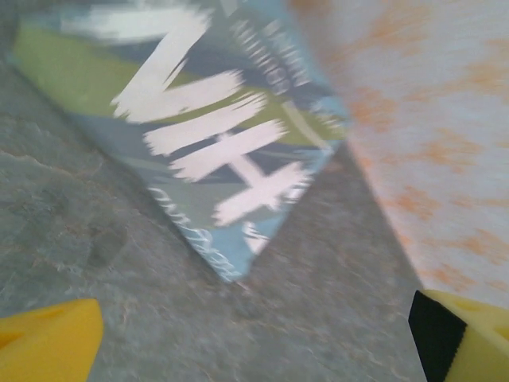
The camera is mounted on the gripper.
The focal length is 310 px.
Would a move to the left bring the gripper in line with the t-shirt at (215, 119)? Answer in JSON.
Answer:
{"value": true}
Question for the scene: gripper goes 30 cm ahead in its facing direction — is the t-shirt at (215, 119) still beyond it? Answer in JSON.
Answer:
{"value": false}
